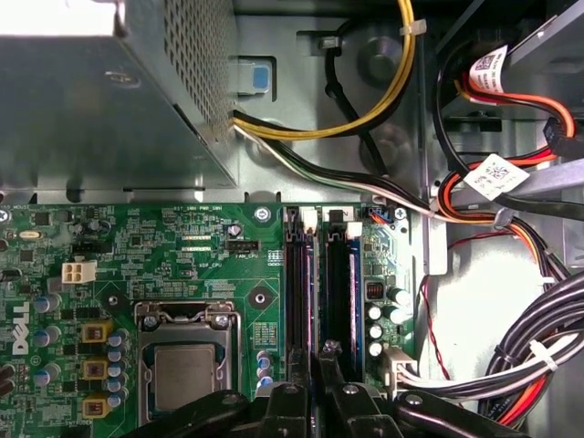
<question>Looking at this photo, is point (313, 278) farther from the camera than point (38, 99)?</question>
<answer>yes</answer>
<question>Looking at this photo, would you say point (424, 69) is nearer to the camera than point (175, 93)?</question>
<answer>no</answer>
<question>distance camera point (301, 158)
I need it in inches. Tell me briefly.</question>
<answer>Depth: 7.2 in.</answer>
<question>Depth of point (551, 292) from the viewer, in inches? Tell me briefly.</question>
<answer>5.7 in, roughly.</answer>
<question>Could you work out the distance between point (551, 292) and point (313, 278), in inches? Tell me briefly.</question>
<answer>roughly 4.0 in</answer>
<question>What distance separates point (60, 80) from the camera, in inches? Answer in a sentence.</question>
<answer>The camera is 2.4 in from point (60, 80).</answer>
